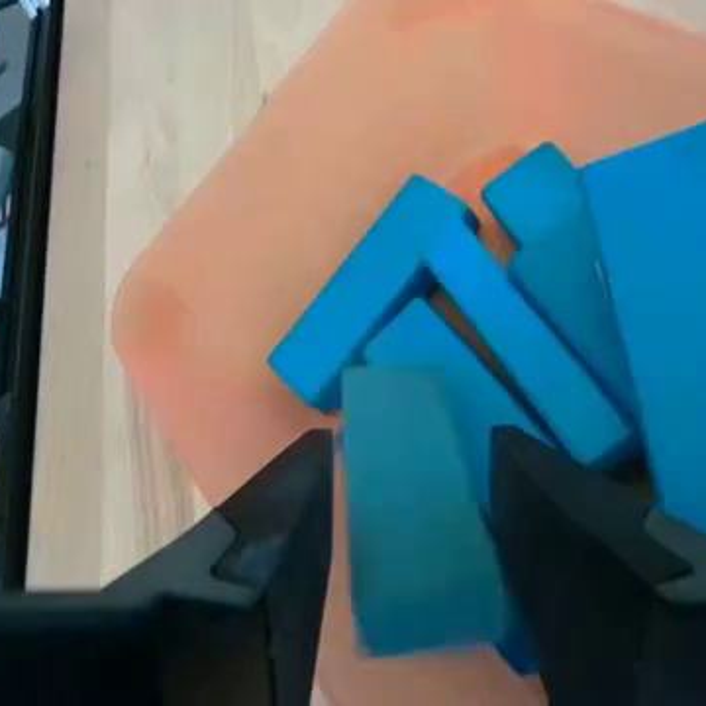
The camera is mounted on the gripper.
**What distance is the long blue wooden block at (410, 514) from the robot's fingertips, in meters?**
Roughly 0.009 meters.

